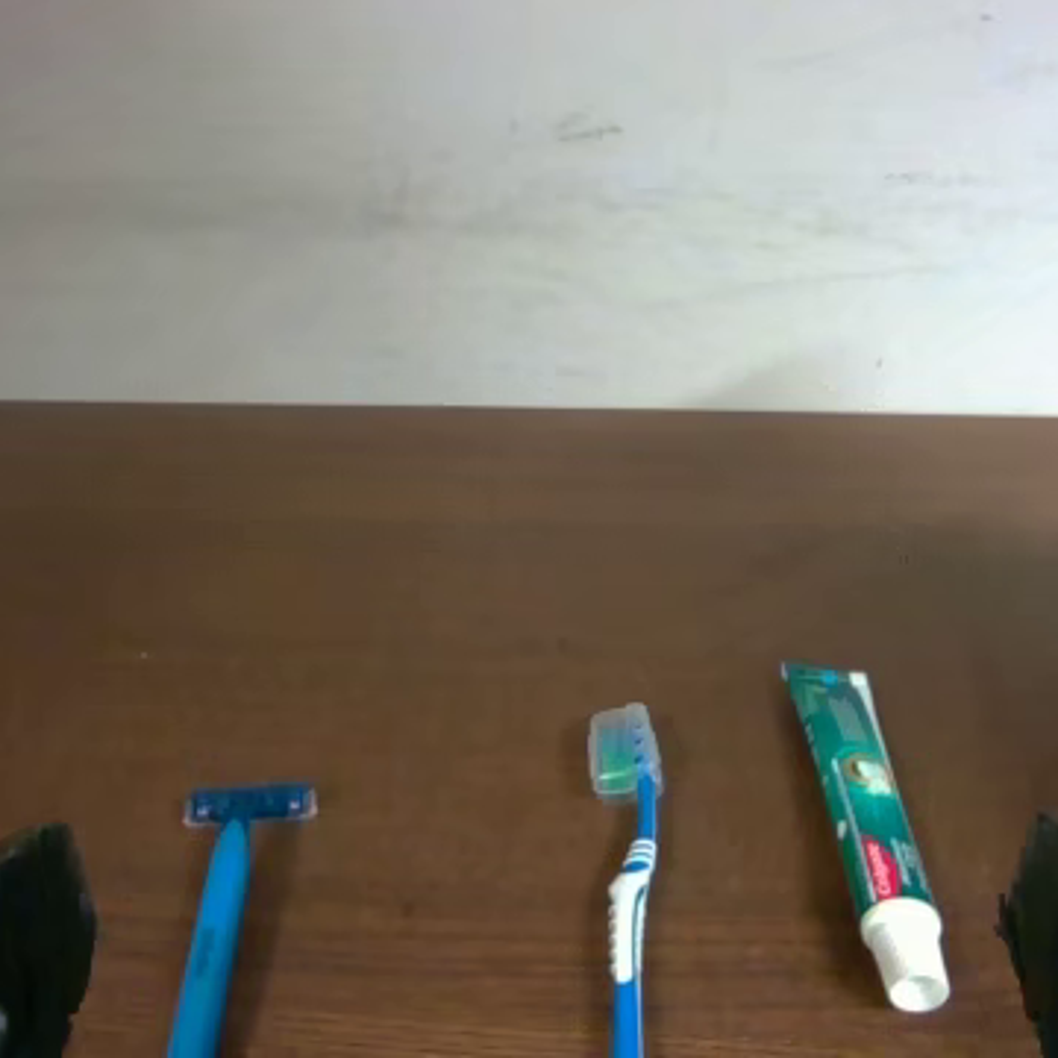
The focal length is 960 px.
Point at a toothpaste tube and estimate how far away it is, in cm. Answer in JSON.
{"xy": [897, 915], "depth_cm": 26.6}
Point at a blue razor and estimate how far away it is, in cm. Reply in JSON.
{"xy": [233, 806], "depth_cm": 32.6}
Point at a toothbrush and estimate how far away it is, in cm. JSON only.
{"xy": [624, 747], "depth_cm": 34.1}
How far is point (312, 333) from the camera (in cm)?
62.2
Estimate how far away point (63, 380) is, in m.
0.654
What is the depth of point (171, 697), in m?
0.383
